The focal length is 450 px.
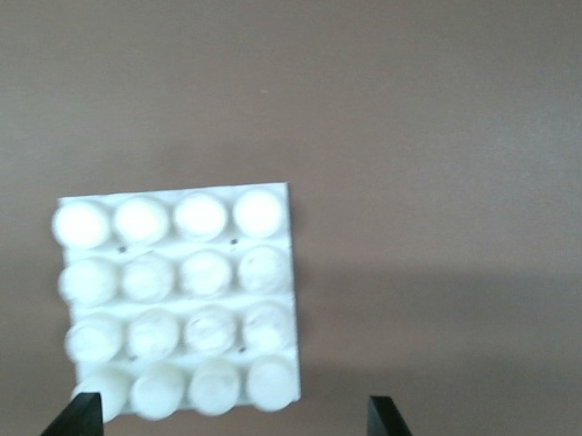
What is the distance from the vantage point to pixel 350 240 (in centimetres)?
26.5

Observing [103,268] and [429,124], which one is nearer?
[103,268]

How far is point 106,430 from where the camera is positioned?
10.13 inches

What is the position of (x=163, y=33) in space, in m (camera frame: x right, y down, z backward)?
(-0.072, -0.104, -0.256)

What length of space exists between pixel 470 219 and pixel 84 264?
21.9 centimetres

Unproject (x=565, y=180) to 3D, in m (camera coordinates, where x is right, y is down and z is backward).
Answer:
(0.160, -0.022, -0.272)

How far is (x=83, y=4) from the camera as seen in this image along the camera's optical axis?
253 millimetres

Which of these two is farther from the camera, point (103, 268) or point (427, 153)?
point (427, 153)

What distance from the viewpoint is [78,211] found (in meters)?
0.232

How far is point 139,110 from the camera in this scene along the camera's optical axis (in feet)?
0.841

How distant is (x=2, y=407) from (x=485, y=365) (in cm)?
28.9

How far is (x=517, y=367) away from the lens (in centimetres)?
27.1

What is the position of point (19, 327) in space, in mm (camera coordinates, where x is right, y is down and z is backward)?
(-160, 64, -253)

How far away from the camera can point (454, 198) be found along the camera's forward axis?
0.268 meters

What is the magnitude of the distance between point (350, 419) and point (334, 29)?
0.228 metres

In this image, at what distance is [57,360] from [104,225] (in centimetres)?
9.1

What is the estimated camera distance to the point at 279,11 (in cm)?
26.0

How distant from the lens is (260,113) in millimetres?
261

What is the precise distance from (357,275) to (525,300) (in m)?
0.102

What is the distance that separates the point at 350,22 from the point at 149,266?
0.177 m

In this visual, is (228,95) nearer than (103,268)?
No
